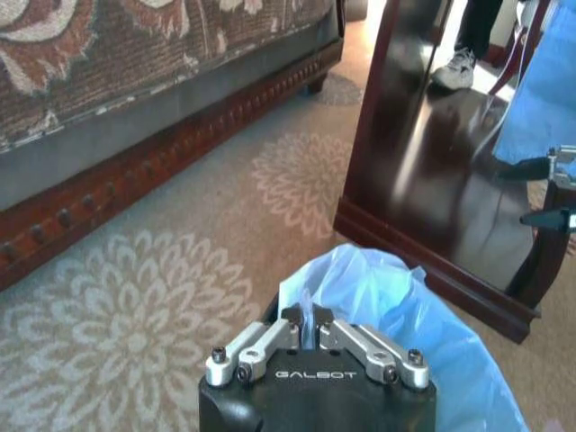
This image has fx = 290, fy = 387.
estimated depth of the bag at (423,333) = 29 centimetres
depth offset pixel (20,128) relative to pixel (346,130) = -81 centimetres
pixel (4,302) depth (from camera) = 51 centimetres
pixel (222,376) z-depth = 12 centimetres
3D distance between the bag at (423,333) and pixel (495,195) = 73 centimetres
